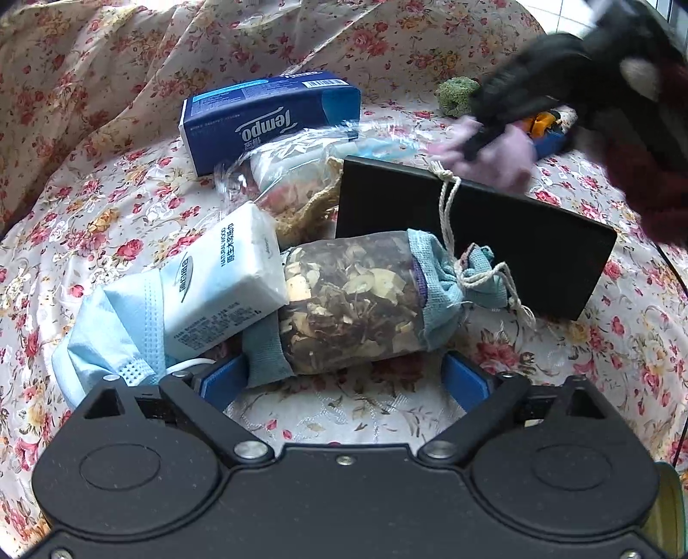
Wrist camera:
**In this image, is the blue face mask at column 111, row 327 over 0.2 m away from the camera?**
no

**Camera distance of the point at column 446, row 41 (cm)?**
34.7 cm

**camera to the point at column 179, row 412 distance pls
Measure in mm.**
73 mm

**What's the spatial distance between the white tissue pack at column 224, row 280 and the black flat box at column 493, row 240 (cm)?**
13.0 cm

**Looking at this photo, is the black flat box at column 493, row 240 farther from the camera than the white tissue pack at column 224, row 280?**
yes

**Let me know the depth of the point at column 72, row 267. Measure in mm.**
186 mm

